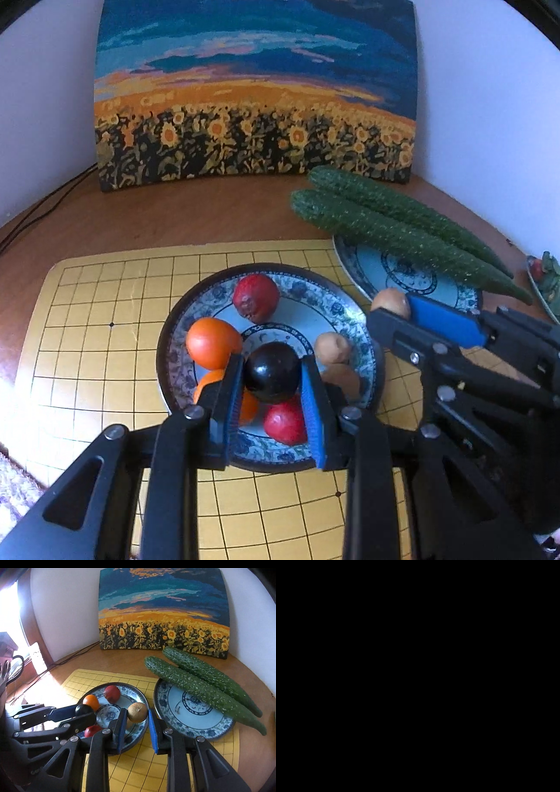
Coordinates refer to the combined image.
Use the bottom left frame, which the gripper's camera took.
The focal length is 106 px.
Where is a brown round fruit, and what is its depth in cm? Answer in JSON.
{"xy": [137, 712], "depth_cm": 11.1}
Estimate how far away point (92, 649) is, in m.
0.427
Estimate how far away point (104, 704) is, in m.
0.199
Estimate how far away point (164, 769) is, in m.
0.109
